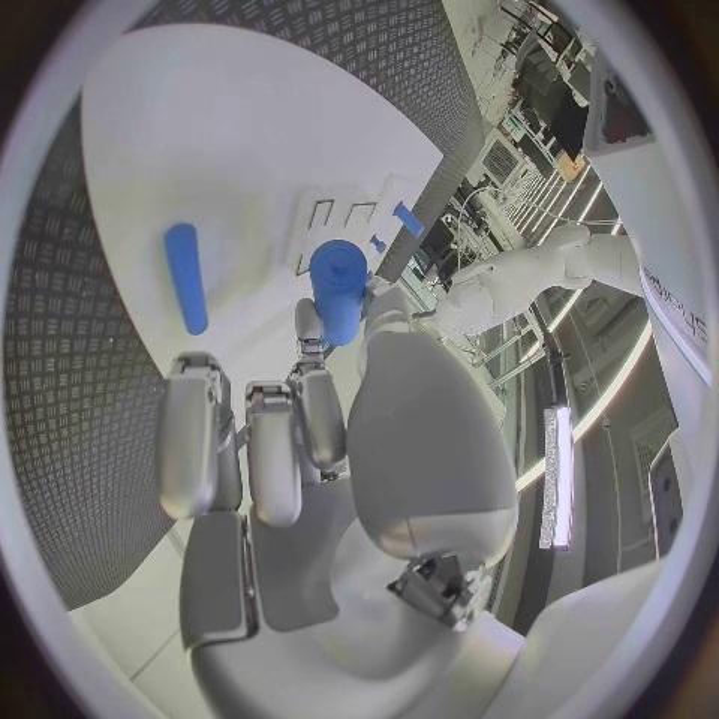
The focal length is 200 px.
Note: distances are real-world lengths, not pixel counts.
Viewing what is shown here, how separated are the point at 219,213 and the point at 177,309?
50mm

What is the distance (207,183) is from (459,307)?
1.217ft

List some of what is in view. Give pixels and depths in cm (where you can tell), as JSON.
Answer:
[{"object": "long blue peg", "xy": [184, 276], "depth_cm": 6.8}, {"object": "short blue cylinder", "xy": [339, 289]}]

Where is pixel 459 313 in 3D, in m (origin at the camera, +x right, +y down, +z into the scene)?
(0.191, -0.064, 0.332)

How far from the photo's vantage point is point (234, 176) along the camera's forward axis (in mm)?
71

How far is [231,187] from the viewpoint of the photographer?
7.4cm

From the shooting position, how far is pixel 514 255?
0.992ft

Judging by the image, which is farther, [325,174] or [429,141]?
[429,141]

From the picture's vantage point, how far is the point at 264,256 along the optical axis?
127mm

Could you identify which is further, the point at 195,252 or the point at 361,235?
the point at 361,235

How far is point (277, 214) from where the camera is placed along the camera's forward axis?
0.11 metres

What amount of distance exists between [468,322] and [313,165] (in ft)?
1.10

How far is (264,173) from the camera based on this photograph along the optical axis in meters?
0.08

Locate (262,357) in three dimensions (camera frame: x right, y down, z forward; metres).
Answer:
(-0.103, -0.001, 0.220)

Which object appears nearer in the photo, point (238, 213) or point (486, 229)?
point (238, 213)

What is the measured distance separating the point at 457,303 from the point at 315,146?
1.051 ft

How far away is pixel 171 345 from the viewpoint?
98 mm

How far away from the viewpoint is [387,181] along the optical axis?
182 millimetres
